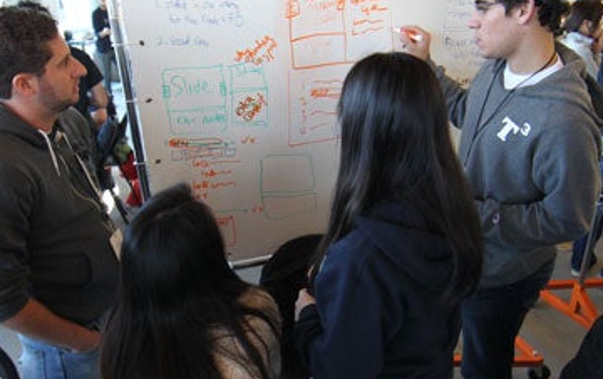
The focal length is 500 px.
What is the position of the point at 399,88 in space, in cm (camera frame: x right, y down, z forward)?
(22, -22, 108)

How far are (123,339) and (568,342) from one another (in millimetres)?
2512

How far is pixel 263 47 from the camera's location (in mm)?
1786

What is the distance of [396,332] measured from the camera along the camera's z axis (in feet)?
3.88

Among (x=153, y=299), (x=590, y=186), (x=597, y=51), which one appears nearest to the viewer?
(x=153, y=299)

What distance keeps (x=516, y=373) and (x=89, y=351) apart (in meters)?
2.04

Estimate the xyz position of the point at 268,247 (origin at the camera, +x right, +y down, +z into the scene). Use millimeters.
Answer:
(-139, 249, 2139)

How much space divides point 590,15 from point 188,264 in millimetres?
3507

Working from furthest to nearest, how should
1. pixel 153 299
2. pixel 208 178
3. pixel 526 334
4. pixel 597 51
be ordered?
pixel 597 51 → pixel 526 334 → pixel 208 178 → pixel 153 299

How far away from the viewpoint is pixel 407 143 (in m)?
1.10

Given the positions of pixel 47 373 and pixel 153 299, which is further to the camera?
pixel 47 373

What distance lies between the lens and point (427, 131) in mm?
1095

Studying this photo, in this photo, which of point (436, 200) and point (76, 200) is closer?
point (436, 200)

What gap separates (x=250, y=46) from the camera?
5.79ft

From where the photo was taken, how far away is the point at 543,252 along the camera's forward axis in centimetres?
172

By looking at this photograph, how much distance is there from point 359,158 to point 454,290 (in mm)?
390

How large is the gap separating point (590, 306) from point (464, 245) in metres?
2.19

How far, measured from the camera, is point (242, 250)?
210cm

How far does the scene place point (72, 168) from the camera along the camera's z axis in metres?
1.56

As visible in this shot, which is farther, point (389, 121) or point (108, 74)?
point (108, 74)

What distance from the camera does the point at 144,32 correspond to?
1.62 meters

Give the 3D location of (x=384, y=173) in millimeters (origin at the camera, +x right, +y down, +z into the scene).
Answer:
(190, -36, 1129)

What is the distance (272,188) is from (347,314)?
993mm
